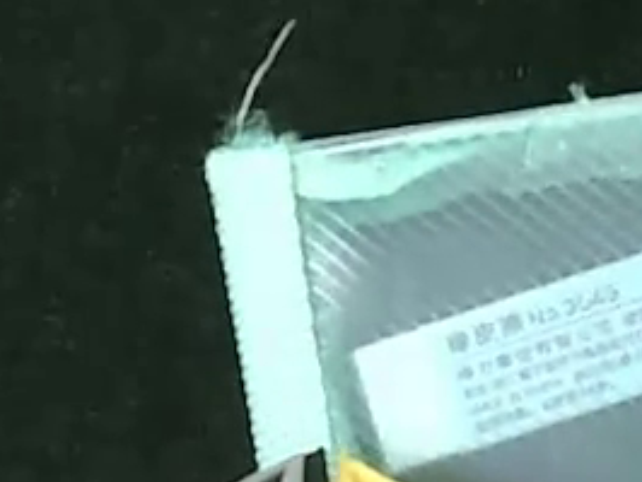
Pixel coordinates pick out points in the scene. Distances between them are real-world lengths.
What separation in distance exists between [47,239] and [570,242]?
0.254ft

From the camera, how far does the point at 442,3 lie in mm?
162

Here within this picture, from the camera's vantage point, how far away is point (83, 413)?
16.0 centimetres

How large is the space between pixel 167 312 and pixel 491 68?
5.9cm

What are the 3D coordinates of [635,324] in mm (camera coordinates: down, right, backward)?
(12, 44, -150)

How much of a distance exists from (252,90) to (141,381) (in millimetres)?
47

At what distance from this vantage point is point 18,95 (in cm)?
17.3

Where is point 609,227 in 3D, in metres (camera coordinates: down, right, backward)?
(-0.002, 0.041, -0.154)

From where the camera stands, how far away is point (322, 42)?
0.539 ft

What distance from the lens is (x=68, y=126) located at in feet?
0.56

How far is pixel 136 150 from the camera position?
16.7cm

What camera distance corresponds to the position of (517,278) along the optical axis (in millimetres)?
153

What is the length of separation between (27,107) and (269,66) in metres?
0.04

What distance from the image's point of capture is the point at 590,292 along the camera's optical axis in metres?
0.15
